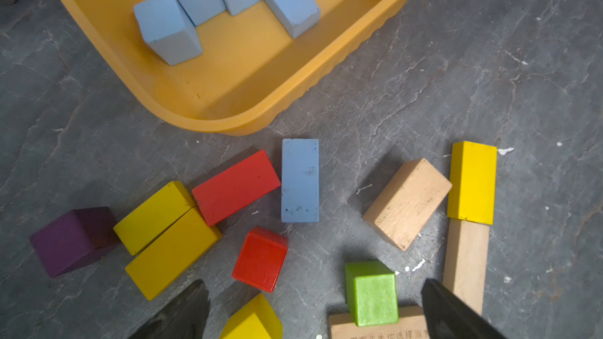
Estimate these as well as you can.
[request] When the blue cube at [167, 28] is moved to the red block at [250, 179], is the motion up or down in the image?
[reply] down
[request] The green cube at [370, 282] doesn't move. Which way, right or left, does the yellow tray at [225, 92] need to travel in the image to reach it?
[reply] right
[request] Relative to the blue cube at [167, 28], is the green cube at [370, 282] on the left or the right in the image?
[reply] right
